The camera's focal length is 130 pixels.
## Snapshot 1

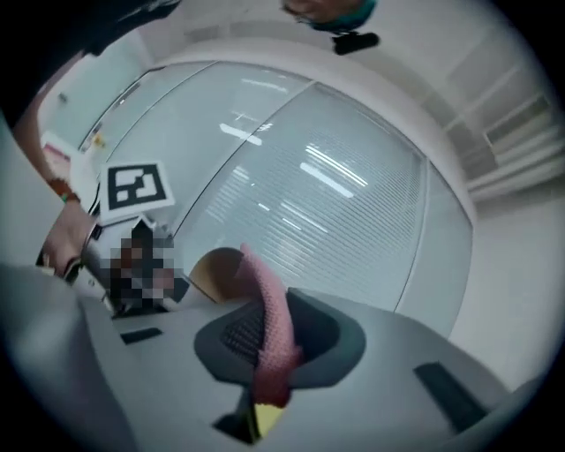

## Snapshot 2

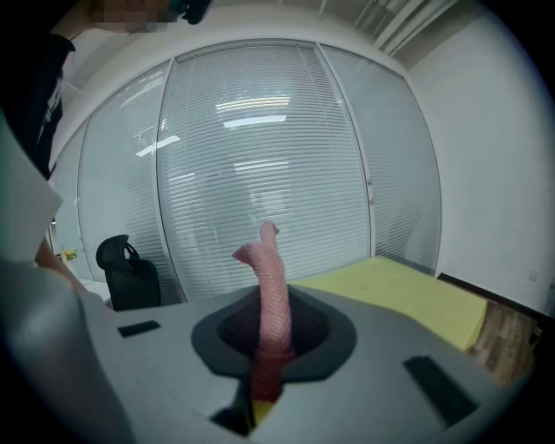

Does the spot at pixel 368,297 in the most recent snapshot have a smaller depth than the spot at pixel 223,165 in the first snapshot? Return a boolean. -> true
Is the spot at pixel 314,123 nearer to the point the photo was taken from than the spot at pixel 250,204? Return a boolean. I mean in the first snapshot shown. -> false
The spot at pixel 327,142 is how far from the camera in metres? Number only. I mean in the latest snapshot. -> 0.569
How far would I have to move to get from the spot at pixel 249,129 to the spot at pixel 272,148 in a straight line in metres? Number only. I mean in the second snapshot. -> 0.147
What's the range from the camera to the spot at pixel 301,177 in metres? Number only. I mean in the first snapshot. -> 0.557
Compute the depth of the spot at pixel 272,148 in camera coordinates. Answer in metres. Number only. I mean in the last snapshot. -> 0.550
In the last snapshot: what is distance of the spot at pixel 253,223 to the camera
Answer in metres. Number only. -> 0.577
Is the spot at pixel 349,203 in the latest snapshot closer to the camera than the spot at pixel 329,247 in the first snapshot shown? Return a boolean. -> false
